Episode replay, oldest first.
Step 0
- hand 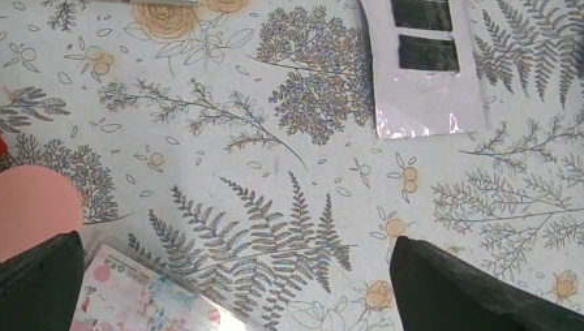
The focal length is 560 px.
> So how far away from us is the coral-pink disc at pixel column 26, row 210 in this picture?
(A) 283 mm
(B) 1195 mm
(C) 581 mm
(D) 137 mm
A
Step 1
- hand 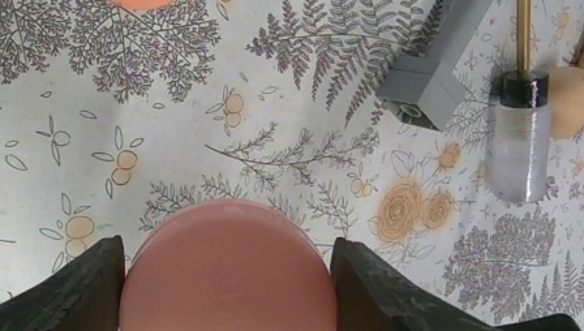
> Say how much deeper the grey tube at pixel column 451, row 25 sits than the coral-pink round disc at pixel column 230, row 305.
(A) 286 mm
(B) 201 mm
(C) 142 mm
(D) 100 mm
B
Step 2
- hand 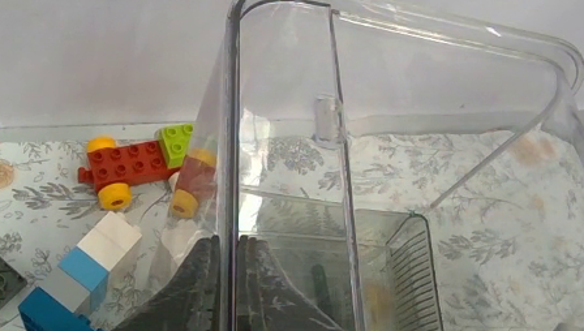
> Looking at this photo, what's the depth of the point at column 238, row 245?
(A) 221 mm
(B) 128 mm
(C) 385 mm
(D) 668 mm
B
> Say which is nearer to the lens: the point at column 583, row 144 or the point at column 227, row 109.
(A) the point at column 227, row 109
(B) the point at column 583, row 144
A
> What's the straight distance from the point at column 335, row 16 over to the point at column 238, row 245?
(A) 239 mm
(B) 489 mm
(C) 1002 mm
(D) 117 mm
D
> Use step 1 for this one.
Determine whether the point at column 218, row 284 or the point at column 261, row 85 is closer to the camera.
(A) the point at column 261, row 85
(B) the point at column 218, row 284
B
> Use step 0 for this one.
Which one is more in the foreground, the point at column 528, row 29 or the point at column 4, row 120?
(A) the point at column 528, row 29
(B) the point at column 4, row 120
B
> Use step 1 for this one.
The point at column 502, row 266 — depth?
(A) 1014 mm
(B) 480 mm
B
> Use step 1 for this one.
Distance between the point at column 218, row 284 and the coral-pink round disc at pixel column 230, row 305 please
6 mm
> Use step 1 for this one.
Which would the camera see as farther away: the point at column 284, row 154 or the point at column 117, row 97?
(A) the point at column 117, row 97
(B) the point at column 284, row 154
B
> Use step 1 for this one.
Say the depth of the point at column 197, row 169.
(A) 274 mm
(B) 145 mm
A
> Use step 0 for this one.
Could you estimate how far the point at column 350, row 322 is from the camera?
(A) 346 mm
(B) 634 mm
A
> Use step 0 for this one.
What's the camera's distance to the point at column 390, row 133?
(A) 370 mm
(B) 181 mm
A
